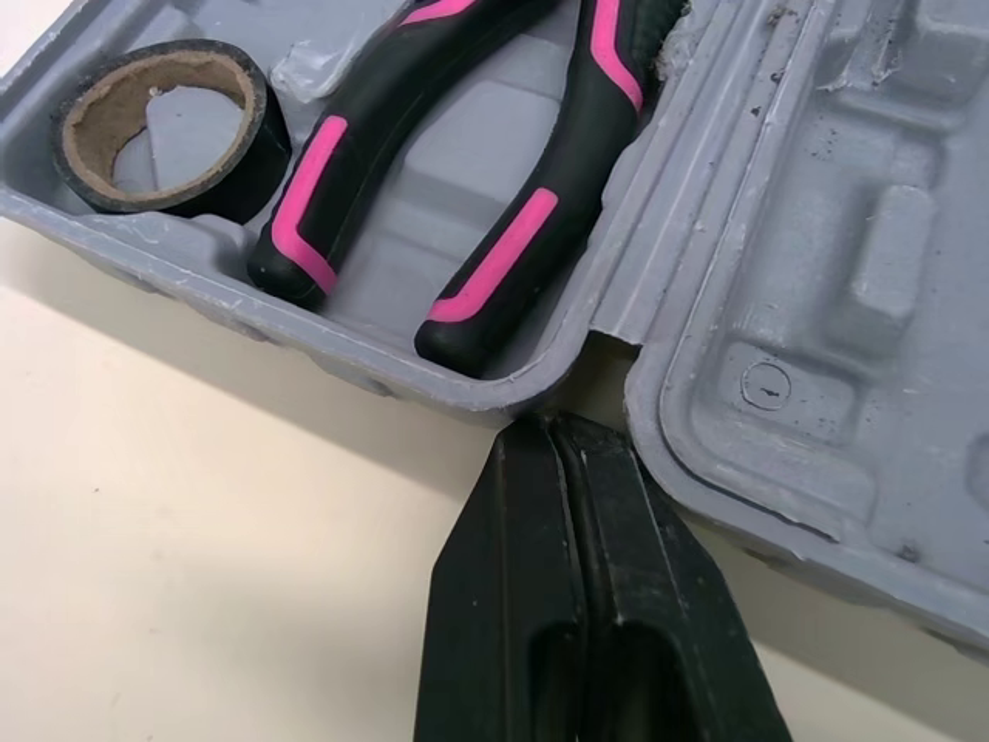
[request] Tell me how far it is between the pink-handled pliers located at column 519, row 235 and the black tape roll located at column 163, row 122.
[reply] 0.080 m
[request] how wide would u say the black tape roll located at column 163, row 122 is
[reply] 0.044 m
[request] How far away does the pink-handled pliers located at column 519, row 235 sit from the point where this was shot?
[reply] 0.092 m
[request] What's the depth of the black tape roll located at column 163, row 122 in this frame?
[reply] 0.119 m
